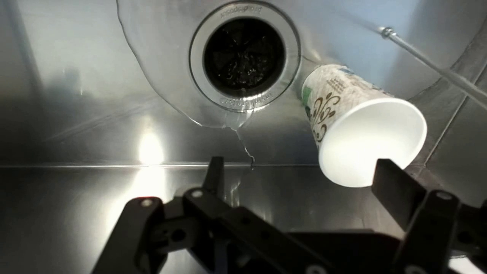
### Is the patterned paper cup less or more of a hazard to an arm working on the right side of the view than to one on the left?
More.

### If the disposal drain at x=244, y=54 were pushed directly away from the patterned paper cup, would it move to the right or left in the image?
Left.

